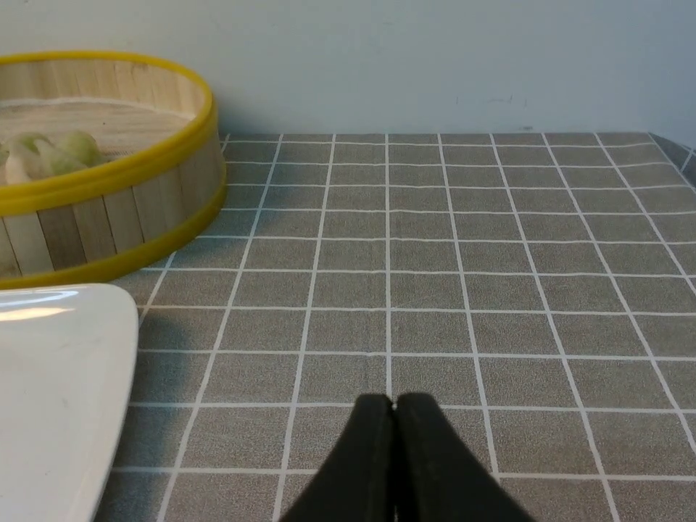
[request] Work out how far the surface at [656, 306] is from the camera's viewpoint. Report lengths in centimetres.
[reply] roughly 39.1 cm
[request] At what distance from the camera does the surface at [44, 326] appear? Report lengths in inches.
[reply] roughly 14.5 in
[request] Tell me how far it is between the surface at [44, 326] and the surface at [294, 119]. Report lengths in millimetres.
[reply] roughly 314 mm
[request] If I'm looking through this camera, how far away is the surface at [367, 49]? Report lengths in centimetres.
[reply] roughly 57.0 cm
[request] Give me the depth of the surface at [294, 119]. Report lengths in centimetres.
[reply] roughly 60.8 cm
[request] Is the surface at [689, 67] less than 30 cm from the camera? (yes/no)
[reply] no
